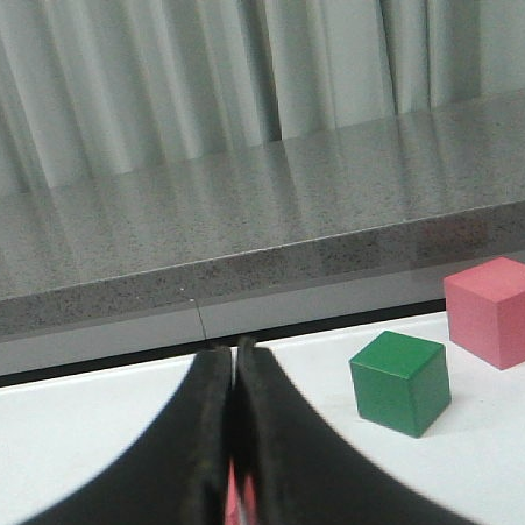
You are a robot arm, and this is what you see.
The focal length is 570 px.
| depth to the green cube at <399, 382> | 39cm. |
| the pink cube at <504, 311> range from camera | 43cm. |
| the green cube at <399, 382> width | 7cm. |
